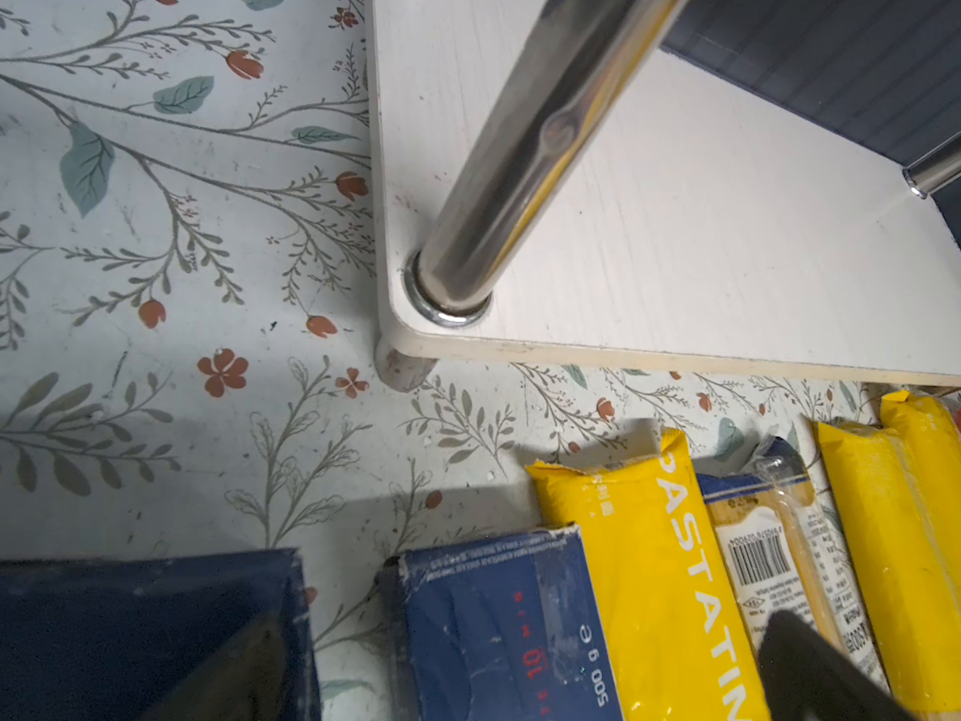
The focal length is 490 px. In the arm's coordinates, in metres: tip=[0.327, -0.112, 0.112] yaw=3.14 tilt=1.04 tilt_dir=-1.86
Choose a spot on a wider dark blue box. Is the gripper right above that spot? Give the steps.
Wider dark blue box: at (509, 712)
Going straight down, the gripper lands at: (420, 647)
Gap right in the image ≈ 0.028 m
Gap up in the image ≈ -0.016 m
Image right, in the arm's axes = (cos(yaw), sin(yaw)) = (cos(3.14), sin(3.14)) = (-1.000, 0.002)
Image up, in the arm's axes = (-sin(yaw), cos(yaw)) = (-0.002, -1.000)
Move = gap right · image right + gap up · image up = 0.028 · (-1.000, 0.002) + (-0.016) · (-0.002, -1.000) = (-0.028, 0.016) m
Target = tip + move = (0.327, -0.112) + (-0.028, 0.016) = (0.299, -0.096) m
Length of the move = √((-0.028)² + 0.016²) = 0.032 m
Lined up (within 0.02 m)? 0.032 ≥ 0.02, so no
